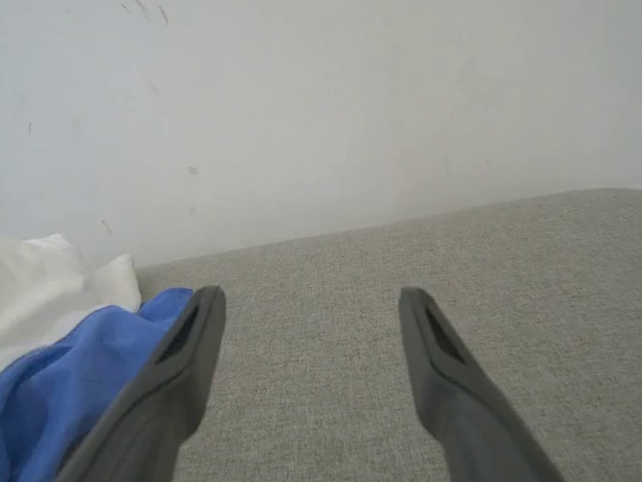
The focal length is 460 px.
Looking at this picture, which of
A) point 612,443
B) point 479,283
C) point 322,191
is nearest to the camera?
point 612,443

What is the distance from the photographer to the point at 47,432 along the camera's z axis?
0.215 metres

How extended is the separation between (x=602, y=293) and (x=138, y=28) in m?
0.432

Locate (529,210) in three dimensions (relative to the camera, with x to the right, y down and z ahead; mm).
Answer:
(170, -25, 381)

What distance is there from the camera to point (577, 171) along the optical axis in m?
0.499

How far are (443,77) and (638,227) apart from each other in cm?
21.8

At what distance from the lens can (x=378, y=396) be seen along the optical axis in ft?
0.742

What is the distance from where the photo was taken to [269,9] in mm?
415

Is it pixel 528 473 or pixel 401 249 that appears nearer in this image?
pixel 528 473

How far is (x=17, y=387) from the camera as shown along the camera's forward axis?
0.222m

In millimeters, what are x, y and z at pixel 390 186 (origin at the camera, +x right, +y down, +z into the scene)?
(75, -60, 508)

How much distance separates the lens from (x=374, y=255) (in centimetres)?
35.1

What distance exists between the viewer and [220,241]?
0.543 meters

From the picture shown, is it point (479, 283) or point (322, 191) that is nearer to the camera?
point (479, 283)

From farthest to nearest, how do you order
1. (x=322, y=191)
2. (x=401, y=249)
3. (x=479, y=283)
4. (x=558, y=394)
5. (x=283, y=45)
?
1. (x=322, y=191)
2. (x=283, y=45)
3. (x=401, y=249)
4. (x=479, y=283)
5. (x=558, y=394)

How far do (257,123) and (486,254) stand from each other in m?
0.266

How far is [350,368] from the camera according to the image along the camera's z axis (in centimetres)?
24.5

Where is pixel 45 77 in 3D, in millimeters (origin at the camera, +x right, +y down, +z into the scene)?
(-271, -161, 444)

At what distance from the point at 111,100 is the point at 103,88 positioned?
0.043 feet

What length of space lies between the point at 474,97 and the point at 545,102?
73 mm

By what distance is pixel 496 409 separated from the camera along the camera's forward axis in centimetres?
7.6

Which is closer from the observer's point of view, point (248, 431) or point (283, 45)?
point (248, 431)
